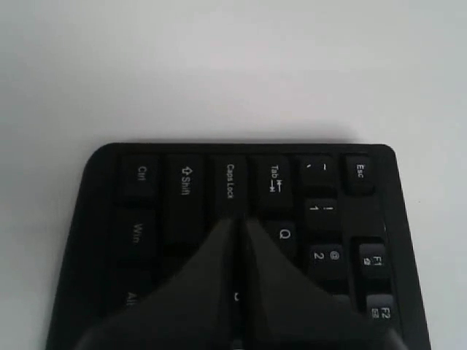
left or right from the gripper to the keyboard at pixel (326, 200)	right
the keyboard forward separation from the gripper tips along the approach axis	1.4 in
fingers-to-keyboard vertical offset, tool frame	up 0.2 in
